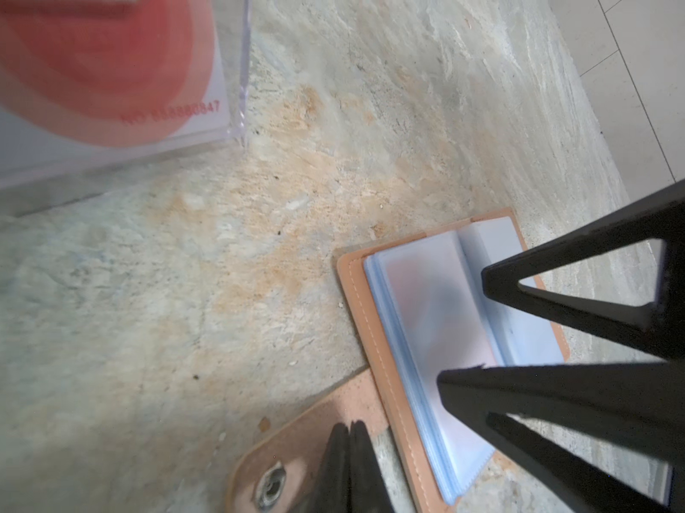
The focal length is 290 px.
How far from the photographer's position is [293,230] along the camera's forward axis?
107mm

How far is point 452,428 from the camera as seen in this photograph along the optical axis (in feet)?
0.376

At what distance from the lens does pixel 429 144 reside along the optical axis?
0.178m

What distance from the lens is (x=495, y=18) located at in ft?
0.998

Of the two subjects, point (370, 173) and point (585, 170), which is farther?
point (585, 170)

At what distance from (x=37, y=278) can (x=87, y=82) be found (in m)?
0.045

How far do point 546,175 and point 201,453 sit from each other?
0.328 metres

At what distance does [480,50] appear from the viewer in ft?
0.858

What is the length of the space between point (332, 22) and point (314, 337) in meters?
0.153

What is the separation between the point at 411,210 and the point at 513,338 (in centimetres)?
8.8

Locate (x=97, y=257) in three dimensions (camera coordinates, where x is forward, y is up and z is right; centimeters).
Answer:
(7.5, 0.0, -6.2)

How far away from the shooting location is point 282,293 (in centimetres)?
9.8

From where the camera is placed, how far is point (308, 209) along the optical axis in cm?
11.4

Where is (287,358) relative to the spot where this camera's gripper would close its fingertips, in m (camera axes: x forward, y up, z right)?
(-0.001, 0.024, -0.020)

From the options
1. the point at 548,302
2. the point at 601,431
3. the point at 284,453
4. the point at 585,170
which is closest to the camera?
the point at 601,431

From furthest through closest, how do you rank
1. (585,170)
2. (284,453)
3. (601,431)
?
1. (585,170)
2. (284,453)
3. (601,431)

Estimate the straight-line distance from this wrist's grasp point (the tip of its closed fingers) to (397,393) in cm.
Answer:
2.3

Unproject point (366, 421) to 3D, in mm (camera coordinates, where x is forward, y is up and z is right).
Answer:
(99, -55, 8)

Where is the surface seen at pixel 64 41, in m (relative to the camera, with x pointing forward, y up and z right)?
(0.065, 0.043, -0.059)

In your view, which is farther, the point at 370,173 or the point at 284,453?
the point at 370,173

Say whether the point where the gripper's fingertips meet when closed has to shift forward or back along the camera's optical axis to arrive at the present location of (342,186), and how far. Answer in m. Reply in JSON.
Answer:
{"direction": "forward", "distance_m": 0.035}

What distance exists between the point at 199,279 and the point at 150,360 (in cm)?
2.3

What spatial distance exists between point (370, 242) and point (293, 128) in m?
0.055

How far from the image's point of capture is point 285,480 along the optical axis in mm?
81

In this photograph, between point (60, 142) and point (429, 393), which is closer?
point (60, 142)

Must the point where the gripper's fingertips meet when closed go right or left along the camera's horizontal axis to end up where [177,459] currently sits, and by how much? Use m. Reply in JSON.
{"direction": "left", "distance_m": 0.044}

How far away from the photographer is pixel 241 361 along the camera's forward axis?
8.5 cm
